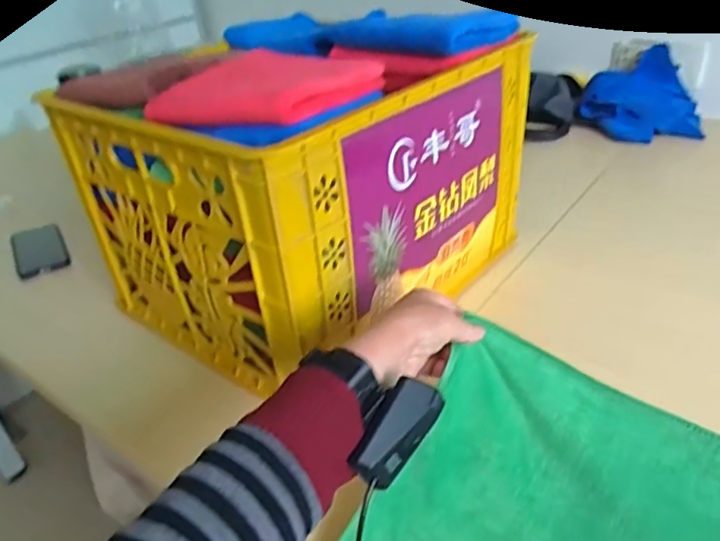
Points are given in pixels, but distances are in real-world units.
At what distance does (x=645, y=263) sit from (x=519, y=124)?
0.254m

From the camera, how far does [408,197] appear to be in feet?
1.939

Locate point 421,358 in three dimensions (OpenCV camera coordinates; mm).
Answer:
(46, 66, 434)

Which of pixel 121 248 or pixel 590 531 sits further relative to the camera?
pixel 121 248

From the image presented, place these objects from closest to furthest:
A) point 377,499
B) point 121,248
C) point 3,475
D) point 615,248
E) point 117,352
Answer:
point 377,499
point 121,248
point 615,248
point 117,352
point 3,475

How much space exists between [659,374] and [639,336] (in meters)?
0.052

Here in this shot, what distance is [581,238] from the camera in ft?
2.760

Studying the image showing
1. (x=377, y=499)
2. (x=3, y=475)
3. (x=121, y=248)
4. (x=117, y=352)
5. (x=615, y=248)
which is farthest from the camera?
(x=3, y=475)

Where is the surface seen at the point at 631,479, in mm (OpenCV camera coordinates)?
(208, 160, 441)

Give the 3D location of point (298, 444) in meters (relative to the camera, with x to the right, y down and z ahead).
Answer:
(-0.037, 0.107, 0.353)

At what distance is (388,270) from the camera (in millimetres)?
604

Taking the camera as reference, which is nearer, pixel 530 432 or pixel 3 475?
pixel 530 432

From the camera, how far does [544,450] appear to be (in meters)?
0.464

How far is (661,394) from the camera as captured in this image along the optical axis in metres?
0.670

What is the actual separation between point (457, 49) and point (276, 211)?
0.996 feet

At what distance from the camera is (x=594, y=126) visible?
126.5 centimetres

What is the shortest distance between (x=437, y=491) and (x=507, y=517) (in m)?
0.058

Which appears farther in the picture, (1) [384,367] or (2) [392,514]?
(2) [392,514]

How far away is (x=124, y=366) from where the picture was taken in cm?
124.3

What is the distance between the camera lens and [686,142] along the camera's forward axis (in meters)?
1.171

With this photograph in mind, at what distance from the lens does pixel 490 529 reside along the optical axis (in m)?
0.453

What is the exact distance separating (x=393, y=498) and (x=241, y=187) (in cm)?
27.5

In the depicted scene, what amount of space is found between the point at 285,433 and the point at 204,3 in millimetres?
2495
